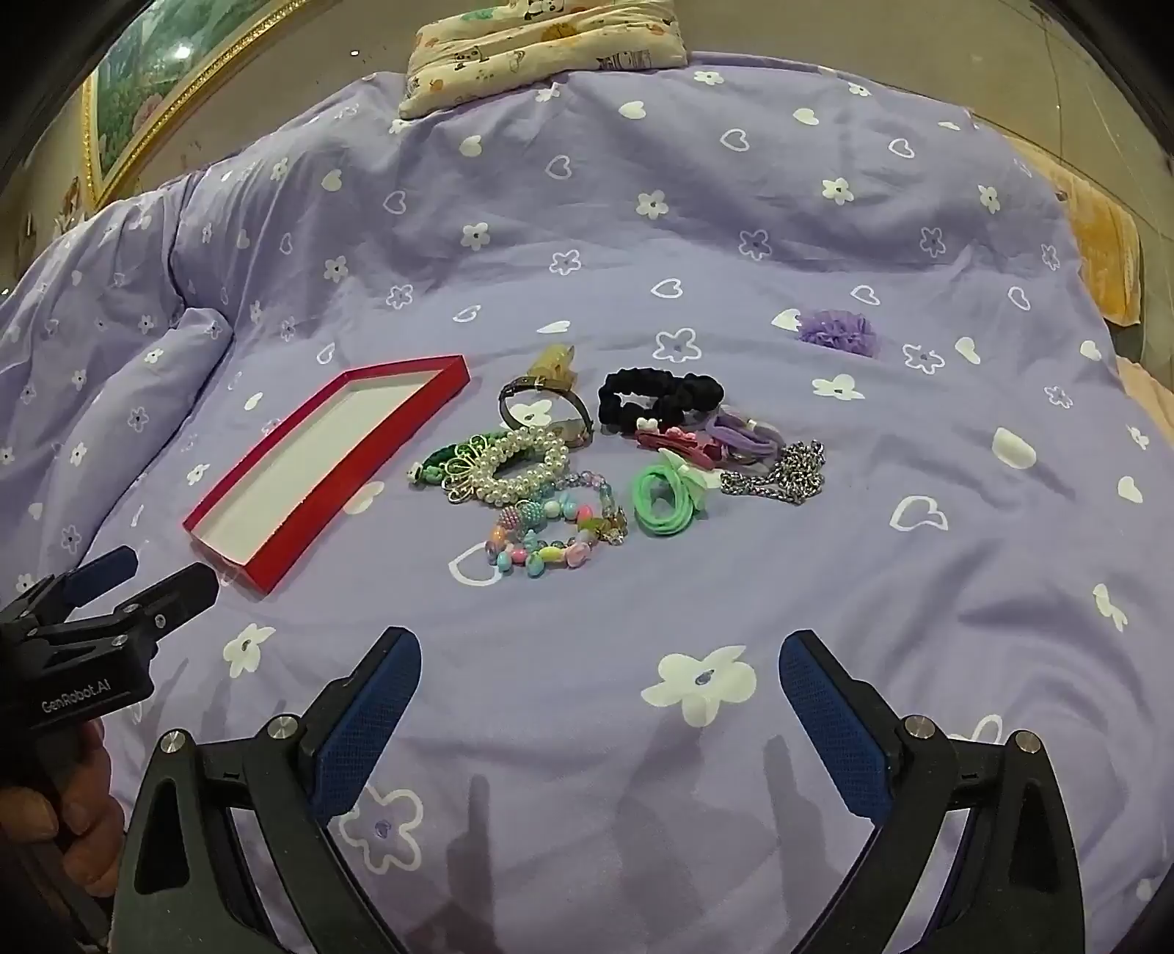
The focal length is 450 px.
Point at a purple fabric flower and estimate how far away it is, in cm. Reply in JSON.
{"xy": [837, 330], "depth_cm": 32.7}
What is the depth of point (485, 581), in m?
0.23
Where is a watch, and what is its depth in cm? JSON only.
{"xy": [543, 408], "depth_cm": 35.2}
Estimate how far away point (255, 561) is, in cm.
23.9
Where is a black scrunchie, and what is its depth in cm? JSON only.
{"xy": [660, 392], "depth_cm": 31.0}
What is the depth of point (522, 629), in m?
0.20
